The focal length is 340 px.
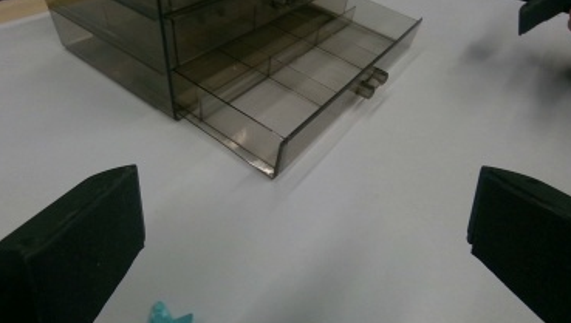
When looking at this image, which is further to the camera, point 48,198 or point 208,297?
point 48,198

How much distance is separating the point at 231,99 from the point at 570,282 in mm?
211

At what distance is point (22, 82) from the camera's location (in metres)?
0.227

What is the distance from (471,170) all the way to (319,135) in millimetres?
105

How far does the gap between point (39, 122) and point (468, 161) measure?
11.20 inches

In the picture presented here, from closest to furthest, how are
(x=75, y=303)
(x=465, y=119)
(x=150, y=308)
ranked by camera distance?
(x=75, y=303) → (x=150, y=308) → (x=465, y=119)

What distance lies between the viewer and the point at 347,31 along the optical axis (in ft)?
1.109

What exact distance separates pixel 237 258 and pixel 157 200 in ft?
0.183

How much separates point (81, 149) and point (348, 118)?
0.179 meters

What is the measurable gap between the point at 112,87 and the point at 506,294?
0.274 metres

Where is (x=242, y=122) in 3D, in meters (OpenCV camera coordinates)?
(-0.025, -0.023, 0.194)

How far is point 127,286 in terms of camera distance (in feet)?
0.492

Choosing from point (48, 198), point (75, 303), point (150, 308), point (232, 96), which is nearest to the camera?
point (75, 303)

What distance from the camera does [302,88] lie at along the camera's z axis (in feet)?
0.864

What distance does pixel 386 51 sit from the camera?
264mm

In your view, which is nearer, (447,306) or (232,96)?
(447,306)

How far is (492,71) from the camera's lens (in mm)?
324

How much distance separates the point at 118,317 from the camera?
5.56 inches

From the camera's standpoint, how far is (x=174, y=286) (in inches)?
6.02

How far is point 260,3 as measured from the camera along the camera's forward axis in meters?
0.233

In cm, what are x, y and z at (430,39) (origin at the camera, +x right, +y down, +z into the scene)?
(15.2, -12.8, 35.2)

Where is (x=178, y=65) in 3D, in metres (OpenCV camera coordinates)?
(-0.063, -0.057, 0.196)

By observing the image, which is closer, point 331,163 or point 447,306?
point 447,306
